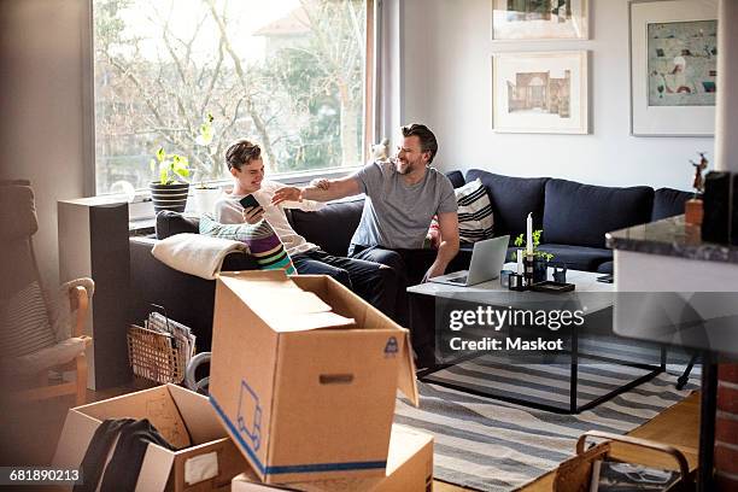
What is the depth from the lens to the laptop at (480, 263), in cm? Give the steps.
Edge pixels: (429, 280), (506, 257)
Actual size parallel to the image plane ≈ 36.8 cm
Size in pixels = √((506 − 429)² + (280 − 257)²) = 80 px
Focal length ≈ 1080 px
Distance = focal length × actual size ÷ size in pixels = 1080 × 36.8 ÷ 80 = 496.8 cm
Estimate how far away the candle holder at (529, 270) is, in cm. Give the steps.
Edge pixels: (529, 254), (528, 287)
Actual size parallel to the image plane ≈ 15.2 cm
Size in pixels = √((529 − 528)² + (287 − 254)²) = 33 px
Distance = focal length × actual size ÷ size in pixels = 1080 × 15.2 ÷ 33 = 497.5 cm
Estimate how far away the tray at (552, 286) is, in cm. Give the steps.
Edge pixels: (530, 285), (574, 289)
Actual size parallel to the image plane ≈ 20.0 cm
Size in pixels = √((574 − 530)² + (289 − 285)²) = 44 px
Distance = focal length × actual size ÷ size in pixels = 1080 × 20.0 ÷ 44 = 490.9 cm
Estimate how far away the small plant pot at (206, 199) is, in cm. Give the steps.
Edge pixels: (208, 187), (208, 213)
Actual size parallel to the image plane ≈ 12.9 cm
Size in pixels = 213 − 187 = 26 px
Distance = focal length × actual size ÷ size in pixels = 1080 × 12.9 ÷ 26 = 535.8 cm
